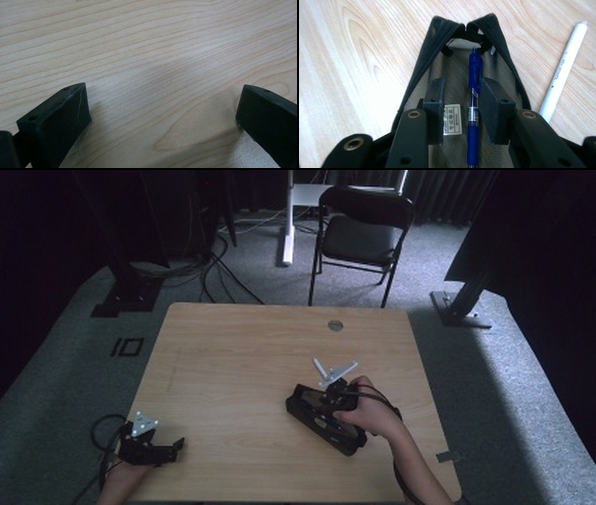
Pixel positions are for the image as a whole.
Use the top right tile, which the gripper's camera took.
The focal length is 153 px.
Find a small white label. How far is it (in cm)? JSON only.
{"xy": [452, 122], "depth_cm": 17.4}
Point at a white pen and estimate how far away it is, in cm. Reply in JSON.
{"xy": [564, 66], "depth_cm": 17.4}
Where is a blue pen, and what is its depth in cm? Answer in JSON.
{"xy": [474, 105], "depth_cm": 16.9}
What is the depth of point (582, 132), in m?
0.164
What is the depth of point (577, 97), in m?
0.175
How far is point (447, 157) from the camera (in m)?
0.165
